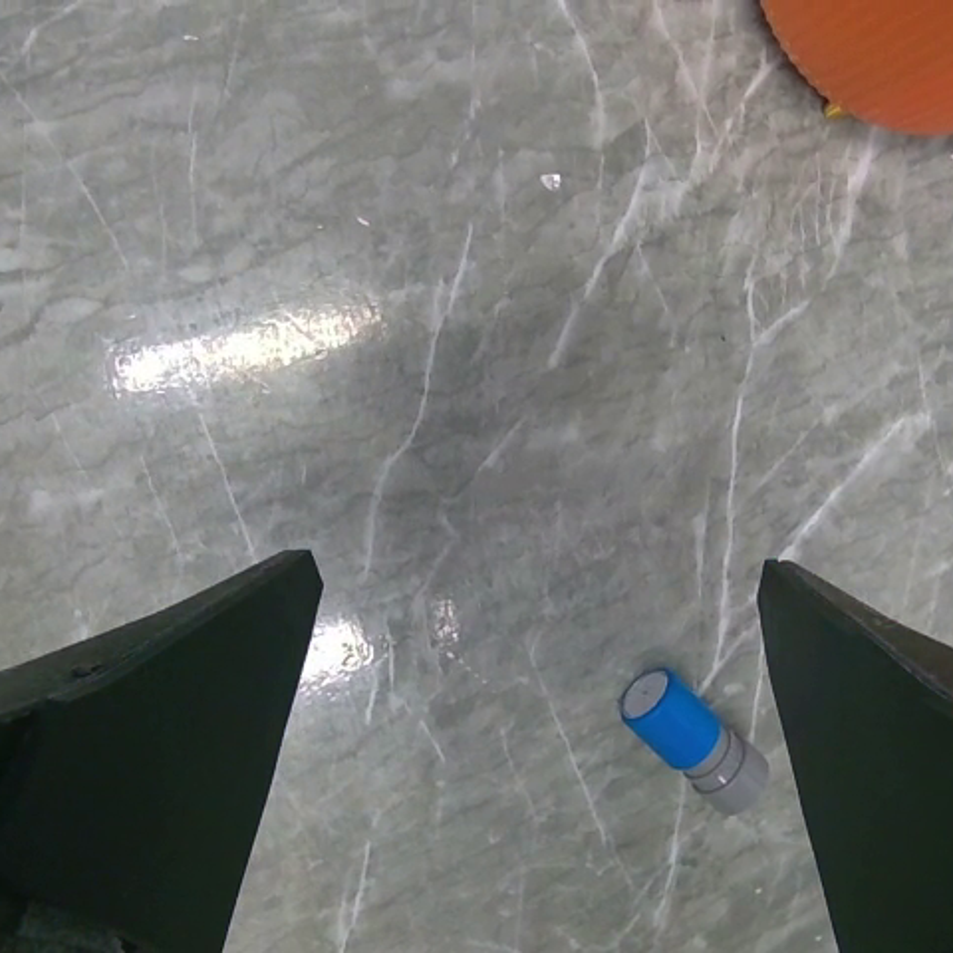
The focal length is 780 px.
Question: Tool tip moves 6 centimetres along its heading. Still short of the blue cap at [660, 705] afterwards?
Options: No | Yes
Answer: No

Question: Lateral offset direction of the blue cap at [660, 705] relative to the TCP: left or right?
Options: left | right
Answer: right

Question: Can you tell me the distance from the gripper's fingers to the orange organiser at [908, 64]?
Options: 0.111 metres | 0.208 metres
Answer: 0.208 metres

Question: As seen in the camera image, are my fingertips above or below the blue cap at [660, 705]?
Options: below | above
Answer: above

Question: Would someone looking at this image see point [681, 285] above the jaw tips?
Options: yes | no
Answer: yes

